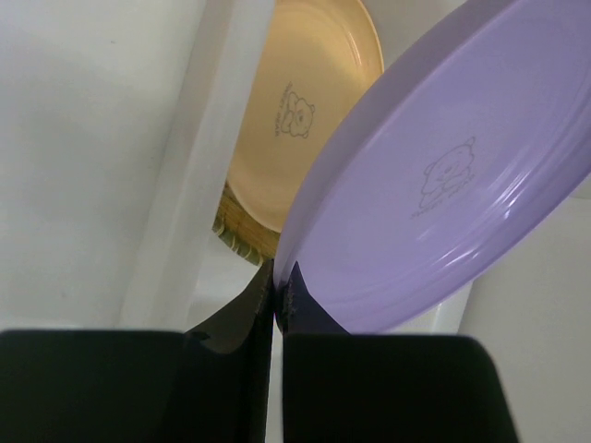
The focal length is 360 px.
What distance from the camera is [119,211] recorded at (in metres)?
0.26

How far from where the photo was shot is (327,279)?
6.66 inches

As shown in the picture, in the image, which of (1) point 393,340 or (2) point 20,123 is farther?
(2) point 20,123

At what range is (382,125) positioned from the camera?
0.09m

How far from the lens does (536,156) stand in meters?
0.18

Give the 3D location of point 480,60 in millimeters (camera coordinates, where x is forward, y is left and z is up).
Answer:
(112, -58, 51)

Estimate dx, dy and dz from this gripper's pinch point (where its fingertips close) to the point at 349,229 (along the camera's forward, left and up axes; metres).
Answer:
(0.002, -0.029, 0.015)

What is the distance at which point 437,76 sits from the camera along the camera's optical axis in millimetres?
86

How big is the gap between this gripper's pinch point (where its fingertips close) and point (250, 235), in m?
0.16

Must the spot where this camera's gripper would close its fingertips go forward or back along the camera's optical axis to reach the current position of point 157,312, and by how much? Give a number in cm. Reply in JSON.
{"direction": "forward", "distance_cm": 2.2}

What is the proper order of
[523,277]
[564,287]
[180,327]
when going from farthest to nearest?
[523,277]
[564,287]
[180,327]

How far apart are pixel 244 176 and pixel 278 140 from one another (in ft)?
0.15

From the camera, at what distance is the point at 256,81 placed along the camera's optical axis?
27.6 cm

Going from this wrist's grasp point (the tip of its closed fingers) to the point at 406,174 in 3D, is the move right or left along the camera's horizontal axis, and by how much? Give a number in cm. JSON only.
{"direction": "right", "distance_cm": 5.0}

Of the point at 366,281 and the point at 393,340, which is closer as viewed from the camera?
the point at 393,340

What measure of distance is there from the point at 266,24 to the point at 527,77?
11.7 centimetres

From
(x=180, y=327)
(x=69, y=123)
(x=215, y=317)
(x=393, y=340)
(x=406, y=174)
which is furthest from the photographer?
(x=69, y=123)

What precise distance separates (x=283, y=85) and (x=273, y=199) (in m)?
0.10

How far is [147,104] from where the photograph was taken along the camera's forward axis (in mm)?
261

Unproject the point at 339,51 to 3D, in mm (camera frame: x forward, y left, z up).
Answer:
(315, -38, 152)

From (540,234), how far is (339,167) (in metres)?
0.77

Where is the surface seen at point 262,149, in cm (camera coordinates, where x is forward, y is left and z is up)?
(31.1, 2.8, 6.4)

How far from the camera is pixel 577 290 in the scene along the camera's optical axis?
2.134 feet

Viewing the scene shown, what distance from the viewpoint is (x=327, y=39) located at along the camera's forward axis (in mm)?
300

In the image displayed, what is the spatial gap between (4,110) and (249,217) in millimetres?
172

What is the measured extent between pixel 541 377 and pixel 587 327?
0.399ft

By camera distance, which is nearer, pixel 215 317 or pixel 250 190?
pixel 215 317
